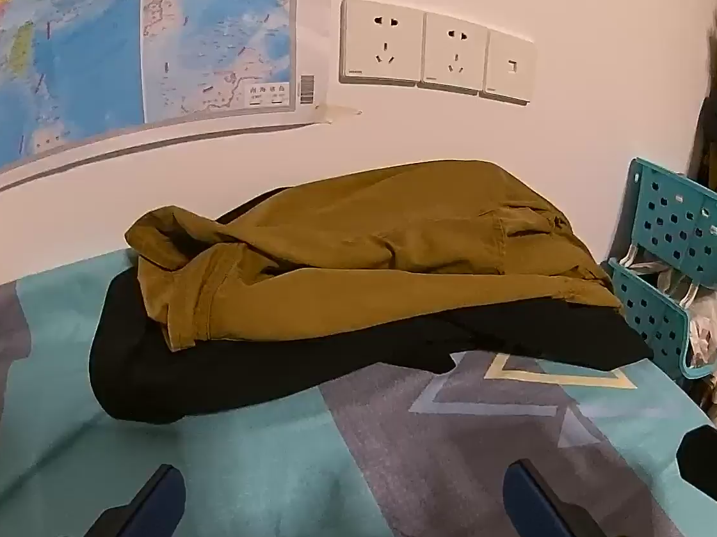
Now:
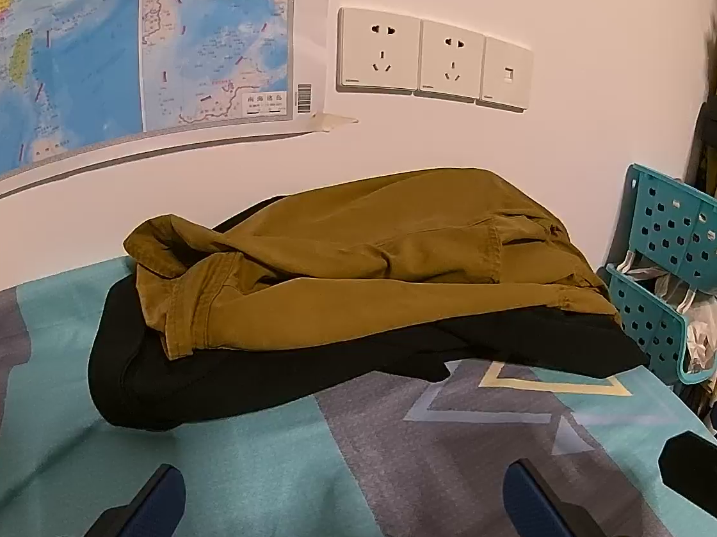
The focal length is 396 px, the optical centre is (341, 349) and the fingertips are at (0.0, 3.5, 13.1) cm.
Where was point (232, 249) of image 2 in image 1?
[235, 239]
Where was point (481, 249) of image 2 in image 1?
[485, 240]
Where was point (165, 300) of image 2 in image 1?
[167, 292]
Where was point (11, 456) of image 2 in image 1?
[11, 451]
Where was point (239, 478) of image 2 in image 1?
[244, 470]
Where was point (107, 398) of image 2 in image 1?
[109, 390]
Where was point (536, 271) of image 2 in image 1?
[540, 262]
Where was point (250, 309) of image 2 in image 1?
[253, 300]
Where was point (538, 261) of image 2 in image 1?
[542, 253]
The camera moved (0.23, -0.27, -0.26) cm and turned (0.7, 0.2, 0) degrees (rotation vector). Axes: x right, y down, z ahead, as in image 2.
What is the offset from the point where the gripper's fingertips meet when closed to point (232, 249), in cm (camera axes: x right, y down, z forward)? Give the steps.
Same point in image 1: (235, 239)
Lens distortion: small
Corrected for the turn = (235, 239) rotated by (-0.7, -0.2, 0) degrees = (234, 244)
Parallax in y = 244 - 249 = -5 px, too small to triangulate
Depth: about 28.9 cm
Right of the camera: about -8.3 cm
Down from the camera: about -7.7 cm
Offset = (right, down, depth) - fingertips = (-8.3, -7.7, 28.9) - (0.0, 3.5, 13.1) = (-8.3, -11.2, 15.8) cm
If I closed now, would that point be between the fingertips? no
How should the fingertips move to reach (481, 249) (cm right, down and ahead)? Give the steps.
Same point in image 1: (485, 240)
Lens distortion: small
Corrected for the turn = (485, 240) rotated by (-0.7, -0.2, 0) degrees = (483, 245)
Parallax in y = 245 - 249 = -4 px, too small to triangulate
Depth: about 29.6 cm
Right of the camera: about 11.2 cm
Down from the camera: about -8.0 cm
Offset = (right, down, depth) - fingertips = (11.2, -8.0, 29.6) - (0.0, 3.5, 13.1) = (11.2, -11.5, 16.5) cm
If I closed now, would that point be between the fingertips? no
